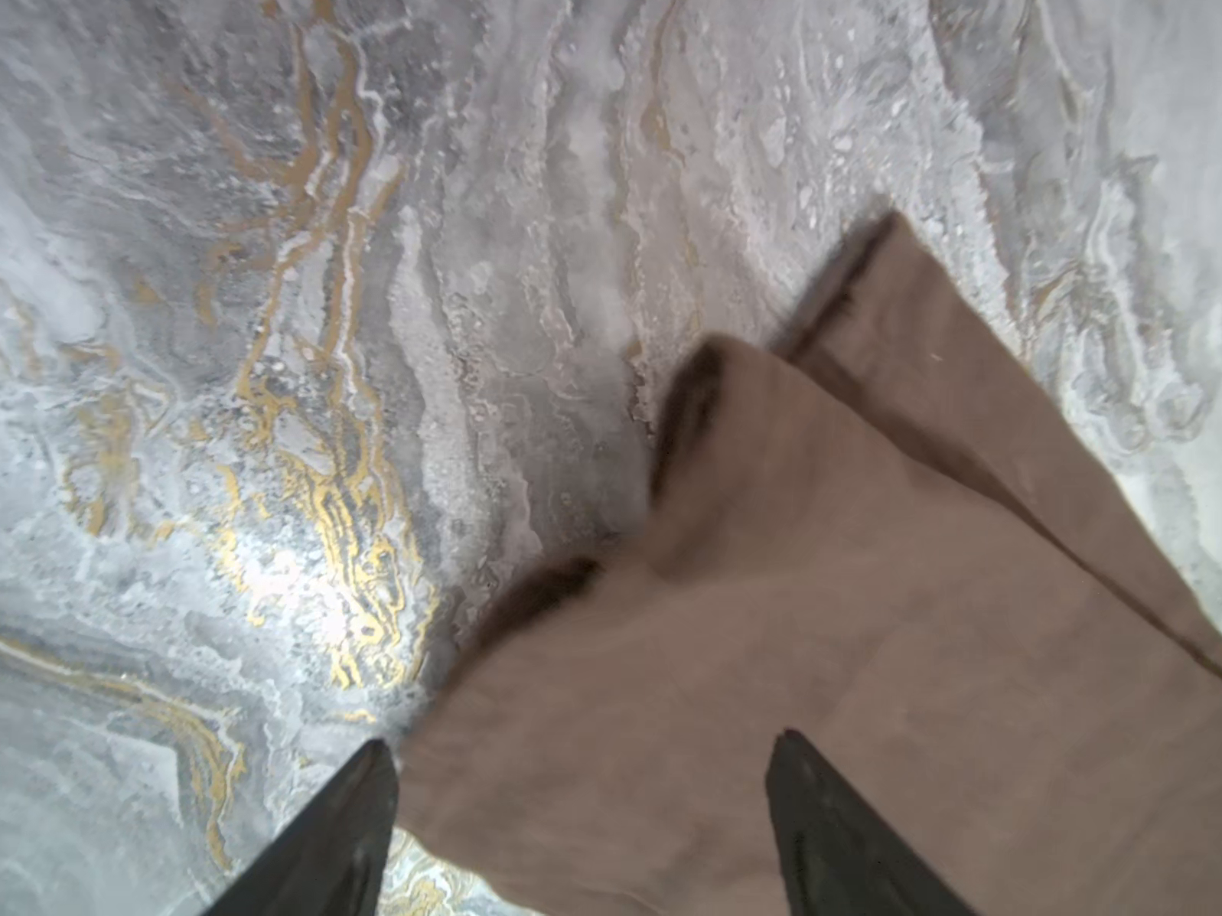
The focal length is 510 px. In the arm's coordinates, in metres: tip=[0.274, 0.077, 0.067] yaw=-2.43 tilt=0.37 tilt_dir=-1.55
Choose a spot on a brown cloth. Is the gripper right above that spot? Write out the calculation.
Brown cloth: at (894, 579)
Spot straight below the gripper: (528, 624)
Error right in the image ≈ 0.122 m
Error up in the image ≈ 0.003 m
Image right, in the arm's axes = (cos(yaw), sin(yaw)) = (cos(-2.43), sin(-2.43)) = (-0.757, -0.653)
Image up, in the arm's axes = (-sin(yaw), cos(yaw)) = (0.653, -0.757)
Move = error right × image right + error up × image up = 0.122 × (-0.757, -0.653) + 0.003 × (0.653, -0.757) = (-0.090, -0.082) m
Target = tip + move = (0.274, 0.077) + (-0.090, -0.082) = (0.184, -0.005) m
Distance to move = √((-0.090)² + (-0.082)²) = 0.122 m
Lined up (within 0.02 m)? 0.122 ≥ 0.02, so no
